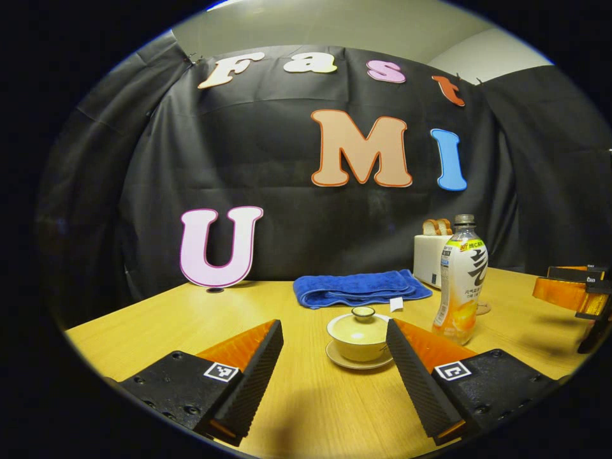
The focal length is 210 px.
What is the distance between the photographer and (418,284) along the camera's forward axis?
1.553ft

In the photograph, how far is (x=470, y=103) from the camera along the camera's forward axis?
0.589 metres

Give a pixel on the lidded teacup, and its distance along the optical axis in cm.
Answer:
[359, 334], 18.2 cm

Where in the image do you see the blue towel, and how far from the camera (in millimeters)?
[360,288], 458 millimeters

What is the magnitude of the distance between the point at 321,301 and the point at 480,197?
2.475 feet

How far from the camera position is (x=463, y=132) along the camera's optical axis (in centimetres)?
60.1

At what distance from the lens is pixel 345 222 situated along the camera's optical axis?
0.635 meters

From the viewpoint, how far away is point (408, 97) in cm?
60.9

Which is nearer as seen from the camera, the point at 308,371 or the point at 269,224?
the point at 308,371

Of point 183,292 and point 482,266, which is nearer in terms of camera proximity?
point 482,266

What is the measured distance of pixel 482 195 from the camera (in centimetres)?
58.6

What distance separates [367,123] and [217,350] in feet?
2.500

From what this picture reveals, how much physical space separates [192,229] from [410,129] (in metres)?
0.865

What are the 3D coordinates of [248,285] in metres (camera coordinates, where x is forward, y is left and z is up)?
(0.604, 0.185, -0.196)

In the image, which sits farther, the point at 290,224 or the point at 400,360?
the point at 290,224

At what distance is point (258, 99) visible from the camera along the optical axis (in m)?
0.616

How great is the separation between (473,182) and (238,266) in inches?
36.73

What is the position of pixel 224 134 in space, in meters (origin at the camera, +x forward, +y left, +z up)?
(0.618, 0.304, 0.383)

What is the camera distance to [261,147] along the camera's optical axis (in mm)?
617
